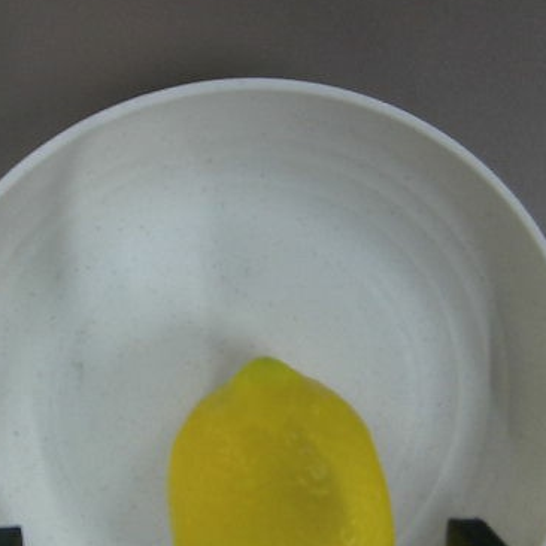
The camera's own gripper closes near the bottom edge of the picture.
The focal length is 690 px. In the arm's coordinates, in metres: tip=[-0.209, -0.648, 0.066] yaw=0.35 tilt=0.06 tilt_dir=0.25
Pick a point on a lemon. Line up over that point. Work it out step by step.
Lemon: pixel (281, 510)
Spot straight below the gripper: (222, 510)
Offset right in the picture ≈ 0.014 m
Offset up in the picture ≈ 0.002 m
Picture right, in the arm's axes = (cos(yaw), sin(yaw)) = (cos(0.35), sin(0.35)) = (0.939, 0.343)
Picture up, in the arm's axes = (-sin(yaw), cos(yaw)) = (-0.343, 0.939)
Move = offset right * picture right + offset up * picture up = 0.014 * (0.939, 0.343) + 0.002 * (-0.343, 0.939) = (0.012, 0.007) m
New position = tip + move = (-0.209, -0.648) + (0.012, 0.007) = (-0.197, -0.641) m
Distance to move = sqrt(0.012^2 + 0.007^2) = 0.014 m
Lined up already (within 0.02 m)? 0.014 < 0.02, so yes
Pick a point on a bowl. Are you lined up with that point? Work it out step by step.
Bowl: pixel (208, 227)
Spot straight below the gripper: (222, 510)
Offset right in the picture ≈ 0.001 m
Offset up in the picture ≈ 0.071 m
Picture right, in the arm's axes = (cos(yaw), sin(yaw)) = (cos(0.35), sin(0.35)) = (0.939, 0.343)
Picture up, in the arm's axes = (-sin(yaw), cos(yaw)) = (-0.343, 0.939)
Move = offset right * picture right + offset up * picture up = 0.001 * (0.939, 0.343) + 0.071 * (-0.343, 0.939) = (-0.023, 0.067) m
New position = tip + move = (-0.209, -0.648) + (-0.023, 0.067) = (-0.232, -0.581) m
Distance to move = sqrt((-0.023)^2 + 0.067^2) = 0.071 m
Lined up (within 0.02 m)? 0.071 >= 0.02, so no
